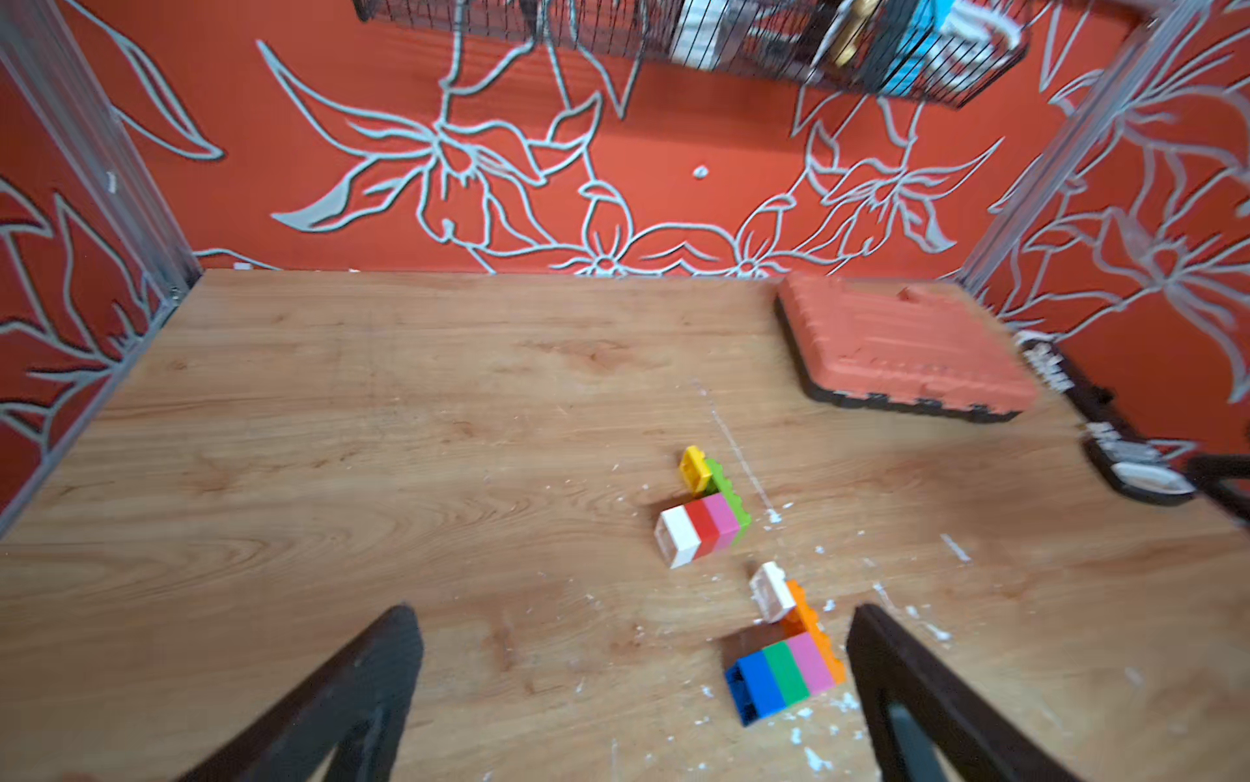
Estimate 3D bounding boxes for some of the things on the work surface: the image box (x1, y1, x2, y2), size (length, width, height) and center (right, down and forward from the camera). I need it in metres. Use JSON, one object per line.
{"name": "colorful toy block", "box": [726, 652, 788, 727], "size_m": [0.031, 0.020, 0.027], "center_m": [0.084, 0.183, 0.291]}
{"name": "colorful toy block", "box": [749, 561, 796, 623], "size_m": [0.032, 0.016, 0.031], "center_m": [0.109, 0.143, 0.332]}
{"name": "colorful toy block", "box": [654, 506, 701, 568], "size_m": [0.034, 0.023, 0.031], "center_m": [0.040, 0.111, 0.350]}
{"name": "colorful toy block", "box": [702, 494, 741, 551], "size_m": [0.034, 0.017, 0.032], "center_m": [0.076, 0.104, 0.364]}

